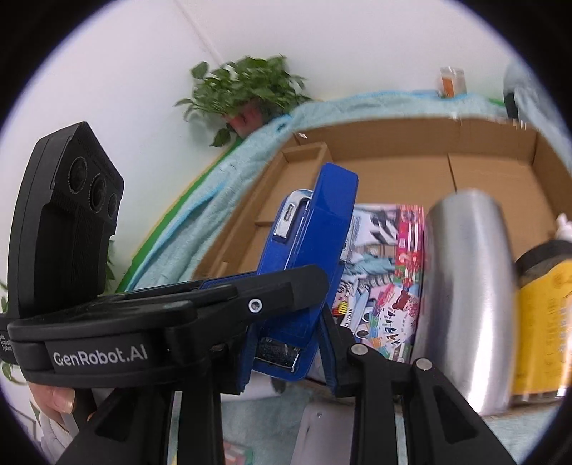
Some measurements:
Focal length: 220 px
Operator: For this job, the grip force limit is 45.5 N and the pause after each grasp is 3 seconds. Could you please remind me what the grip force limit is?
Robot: The grip force limit is 45.5 N.
Operator: How far is pixel <242, 117> from where the picture was taken? Measure in millimetres. Reply in plain English.
Robot: Its depth is about 720 mm.
Operator: What distance is the spot near <314, 250> from the camera at? Measure in millimetres. Reply in plain English.
Robot: Looks like 115 mm.
Operator: Roughly how far is the spot near <314, 250> from pixel <321, 241> in the actual scene? Measure in millimetres. Reply in plain English.
Robot: Close to 6 mm.
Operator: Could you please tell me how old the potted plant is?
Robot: Sorry, the photo can't show its age.
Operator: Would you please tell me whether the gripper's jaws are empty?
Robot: No, they aren't.
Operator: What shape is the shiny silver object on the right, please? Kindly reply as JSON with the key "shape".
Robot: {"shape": "cylinder"}
Operator: What distance is there between pixel <109, 325> and pixel <192, 321>? Measure in millimetres. Reply in plain English.
Robot: Close to 24 mm.
